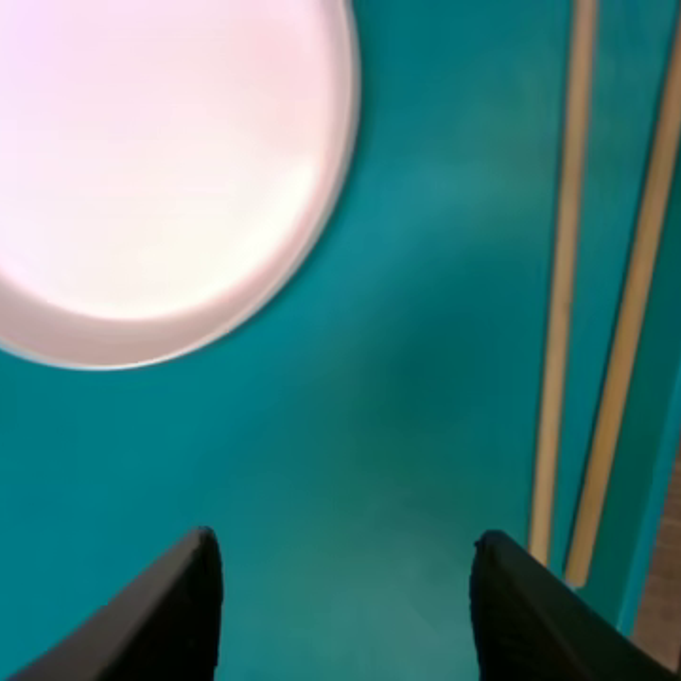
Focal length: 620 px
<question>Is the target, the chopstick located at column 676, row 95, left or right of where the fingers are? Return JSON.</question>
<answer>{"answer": "right"}</answer>
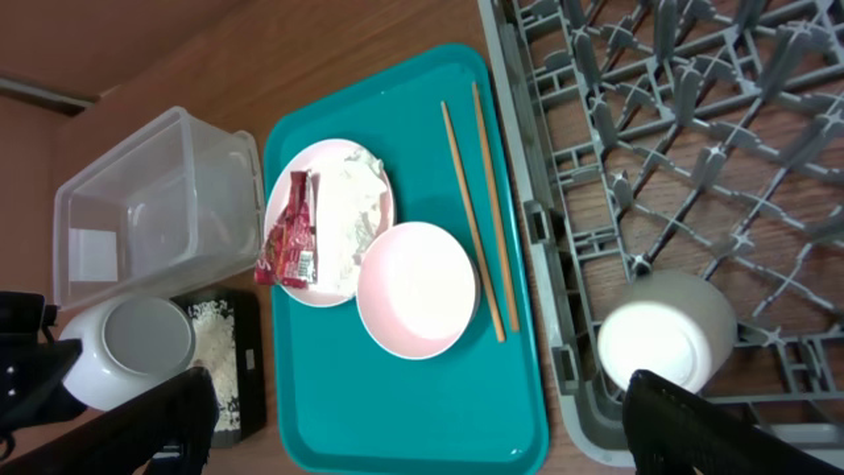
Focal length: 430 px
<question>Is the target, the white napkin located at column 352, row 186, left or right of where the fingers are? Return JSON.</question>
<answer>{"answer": "left"}</answer>
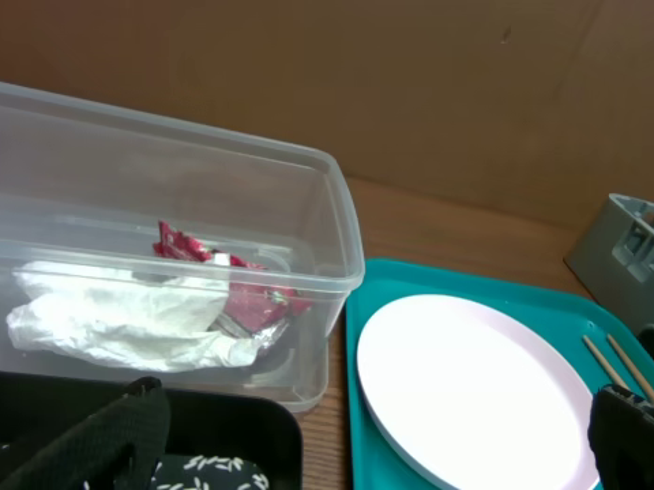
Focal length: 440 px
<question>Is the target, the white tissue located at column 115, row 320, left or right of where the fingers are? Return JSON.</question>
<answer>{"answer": "left"}</answer>
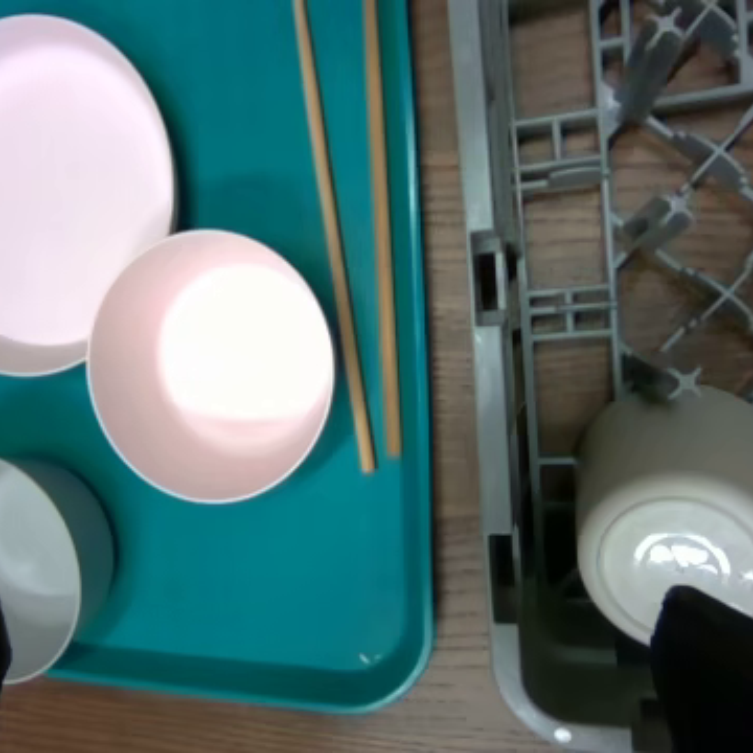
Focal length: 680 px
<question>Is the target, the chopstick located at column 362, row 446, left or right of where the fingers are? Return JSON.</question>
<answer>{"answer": "right"}</answer>
